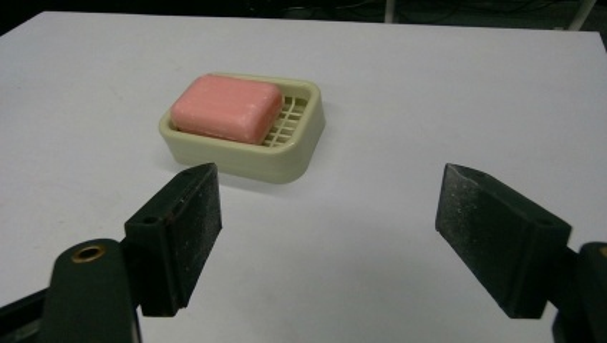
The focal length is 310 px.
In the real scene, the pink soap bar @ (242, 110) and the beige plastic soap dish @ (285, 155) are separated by 4.7cm, point to point.
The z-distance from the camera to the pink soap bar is 22.8cm.
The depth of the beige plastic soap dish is 21.7cm.
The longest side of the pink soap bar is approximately 8.1cm.
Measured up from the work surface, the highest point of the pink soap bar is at 4.7cm.
